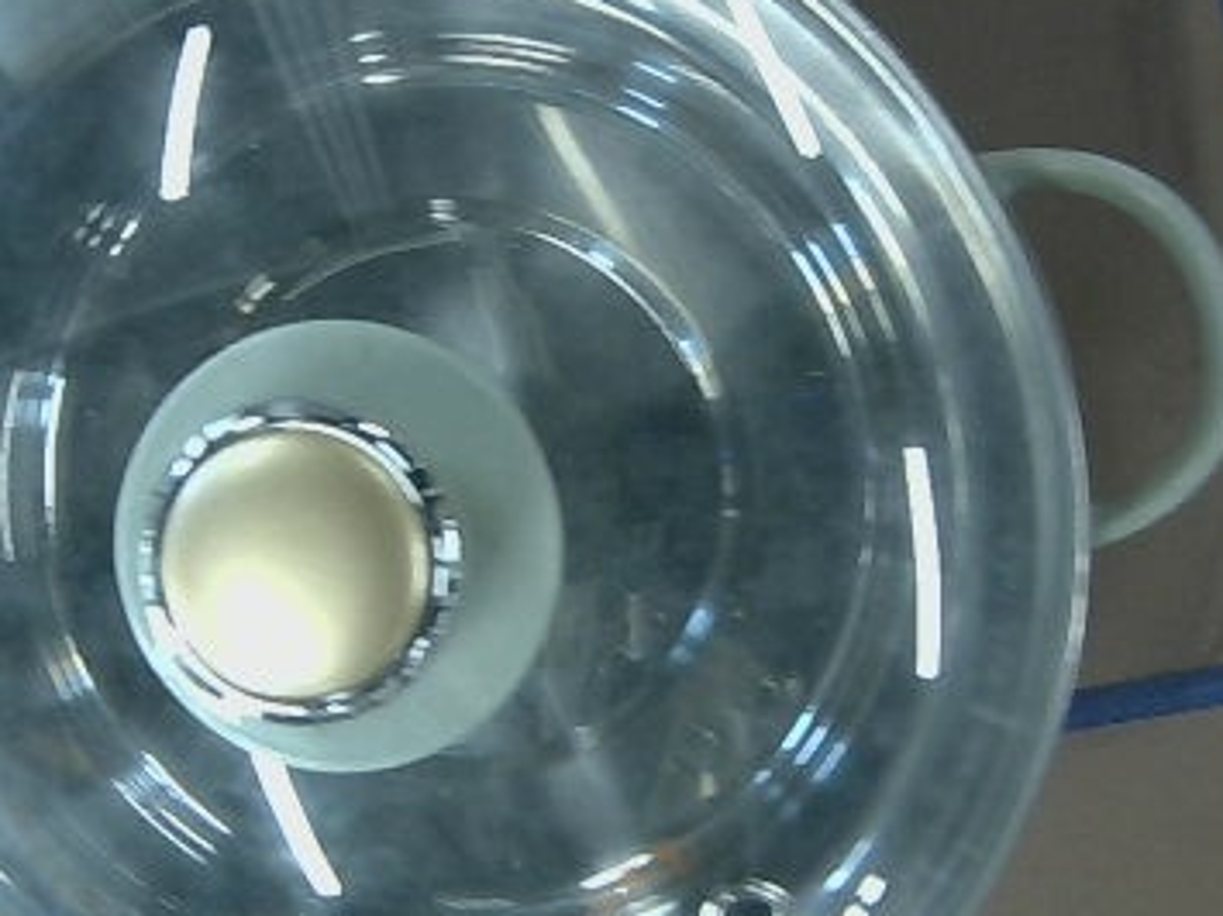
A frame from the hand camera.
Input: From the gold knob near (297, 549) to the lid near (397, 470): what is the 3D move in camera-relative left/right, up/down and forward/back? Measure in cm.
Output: 1.4 centimetres right, 1.2 centimetres up, 0.5 centimetres forward
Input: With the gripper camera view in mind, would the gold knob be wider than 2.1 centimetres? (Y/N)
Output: Y
